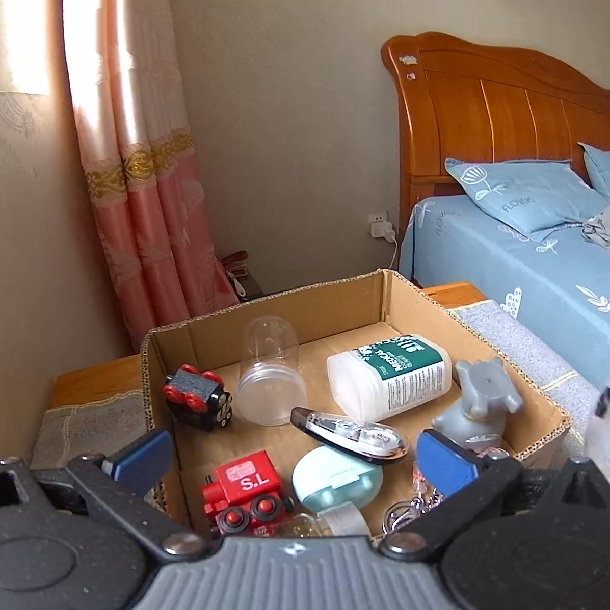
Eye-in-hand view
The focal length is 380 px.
Moving the center of a region of interest from the white bottle at pixel (379, 380) over to the black toy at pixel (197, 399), is the horizontal move to the left or right?
Answer: left
If a robot told to pick up whichever of the black toy or the white bottle at pixel (379, 380) is on the right grabbed the wrong one, which did it grab?
Answer: the black toy
